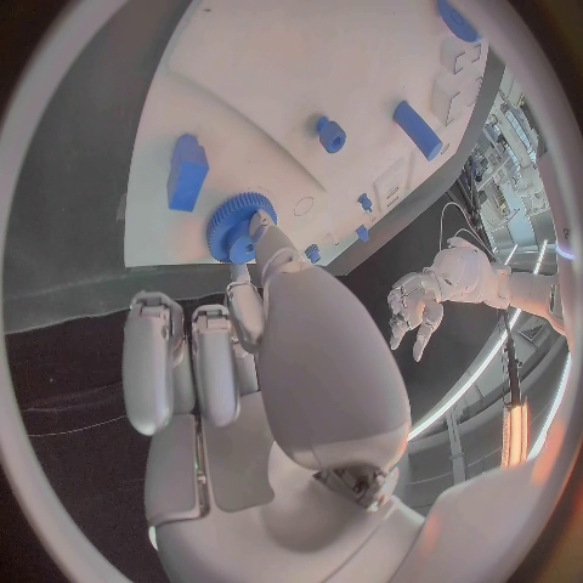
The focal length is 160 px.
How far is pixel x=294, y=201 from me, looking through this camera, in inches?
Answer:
~5.7 inches
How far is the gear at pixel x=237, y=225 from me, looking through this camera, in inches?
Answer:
~4.5 inches
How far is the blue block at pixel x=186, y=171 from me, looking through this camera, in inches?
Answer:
~2.0 inches
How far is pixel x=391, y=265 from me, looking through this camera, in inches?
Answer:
~27.3 inches
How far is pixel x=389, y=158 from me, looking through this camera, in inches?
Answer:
~5.7 inches
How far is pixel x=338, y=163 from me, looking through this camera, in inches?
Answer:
~4.4 inches
